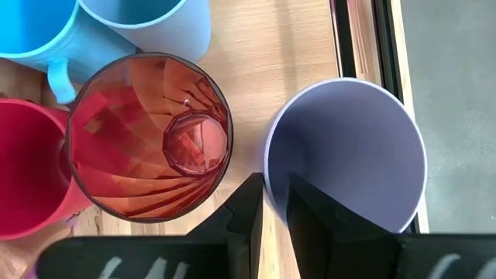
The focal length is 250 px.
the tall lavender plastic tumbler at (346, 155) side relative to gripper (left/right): right
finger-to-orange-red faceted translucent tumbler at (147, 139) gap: 0.137 m
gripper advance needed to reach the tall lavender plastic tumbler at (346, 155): 0.042 m
